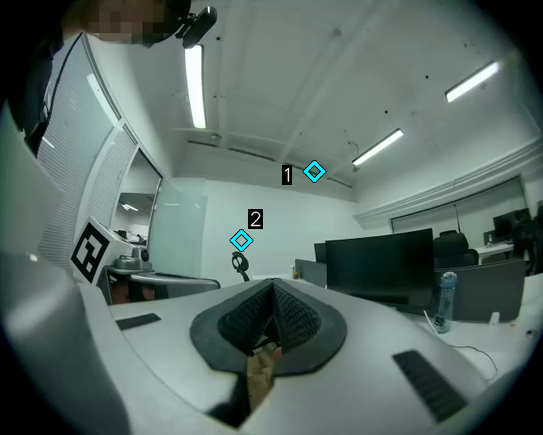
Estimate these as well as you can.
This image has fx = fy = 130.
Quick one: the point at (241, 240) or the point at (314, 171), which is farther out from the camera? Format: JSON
{"estimate": "point at (314, 171)"}
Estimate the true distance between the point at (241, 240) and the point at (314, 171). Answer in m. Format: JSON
{"estimate_m": 2.95}
